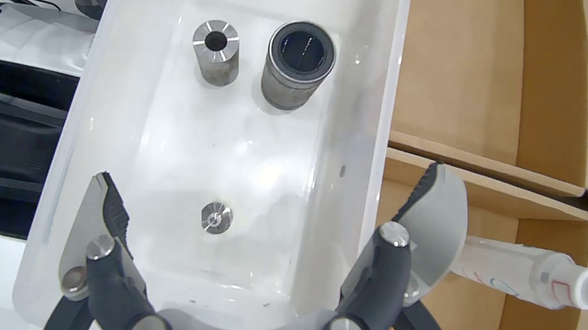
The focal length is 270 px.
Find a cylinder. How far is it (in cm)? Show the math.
Location: (302, 51)
Opposite edges: (265, 59), (329, 72)
Size in the image = sqrt((329 - 265)**2 + (72 - 59)**2) = 65 px
Real size ~ 4.8 cm
Distance from the camera = focal length * real size / size in the image = 270 * 4.8 / 65 = 19.9 cm
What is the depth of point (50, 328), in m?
0.073
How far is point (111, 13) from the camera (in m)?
0.163
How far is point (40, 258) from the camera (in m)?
0.145
